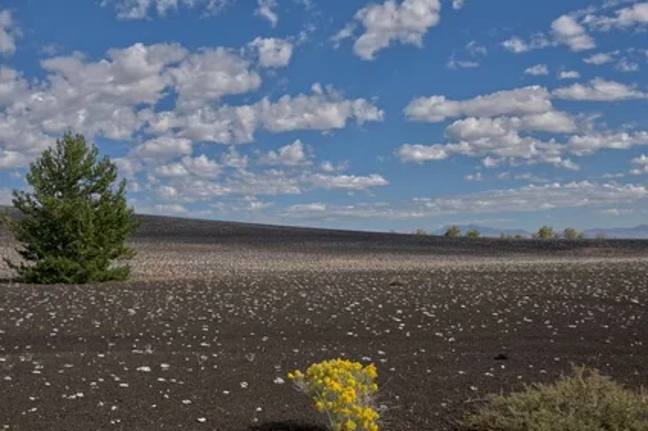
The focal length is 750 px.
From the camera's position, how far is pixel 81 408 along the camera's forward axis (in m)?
8.78

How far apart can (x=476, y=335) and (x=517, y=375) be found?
331 centimetres

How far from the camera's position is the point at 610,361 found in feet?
38.6

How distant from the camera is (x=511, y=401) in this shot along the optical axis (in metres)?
7.82

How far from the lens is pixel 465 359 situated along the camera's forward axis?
1176 centimetres

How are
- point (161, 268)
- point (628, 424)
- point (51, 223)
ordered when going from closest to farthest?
point (628, 424) < point (51, 223) < point (161, 268)

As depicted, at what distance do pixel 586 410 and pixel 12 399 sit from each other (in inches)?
261

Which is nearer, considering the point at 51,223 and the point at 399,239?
the point at 51,223

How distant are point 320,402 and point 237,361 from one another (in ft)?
15.8

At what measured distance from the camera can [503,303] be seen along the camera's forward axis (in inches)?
701

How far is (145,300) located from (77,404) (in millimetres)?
9617

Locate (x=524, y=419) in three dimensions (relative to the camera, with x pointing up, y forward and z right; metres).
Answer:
(-1.96, 7.31, 1.93)

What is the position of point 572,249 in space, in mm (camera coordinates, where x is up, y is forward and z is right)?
(-2660, 58762, 19110)

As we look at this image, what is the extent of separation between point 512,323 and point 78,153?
51.6 feet

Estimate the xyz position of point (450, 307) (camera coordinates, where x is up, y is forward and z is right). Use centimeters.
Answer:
(-210, 1717, 285)

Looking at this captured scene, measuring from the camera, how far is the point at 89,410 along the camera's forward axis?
8.69 meters

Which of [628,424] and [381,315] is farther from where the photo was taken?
[381,315]

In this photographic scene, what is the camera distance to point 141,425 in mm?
8196

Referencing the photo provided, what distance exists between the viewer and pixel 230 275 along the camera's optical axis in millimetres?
27883

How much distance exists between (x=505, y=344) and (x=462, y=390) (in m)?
3.64

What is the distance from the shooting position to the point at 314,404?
29.7 ft

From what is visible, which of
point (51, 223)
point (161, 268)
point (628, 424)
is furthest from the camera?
point (161, 268)

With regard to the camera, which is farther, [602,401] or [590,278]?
[590,278]
